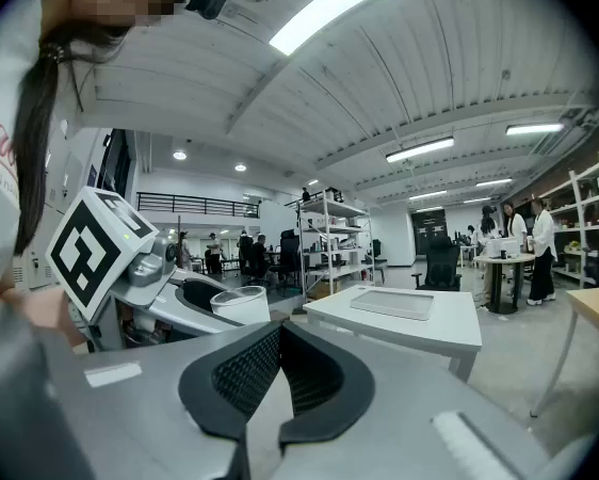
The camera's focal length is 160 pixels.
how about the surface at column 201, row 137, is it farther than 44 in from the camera yes
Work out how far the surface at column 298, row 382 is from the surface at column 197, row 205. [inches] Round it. 253 in
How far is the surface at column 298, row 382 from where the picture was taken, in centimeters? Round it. 8 cm
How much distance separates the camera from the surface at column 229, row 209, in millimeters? 5897 mm
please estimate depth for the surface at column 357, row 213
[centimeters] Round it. 314 cm
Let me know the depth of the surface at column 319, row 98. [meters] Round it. 1.43 m
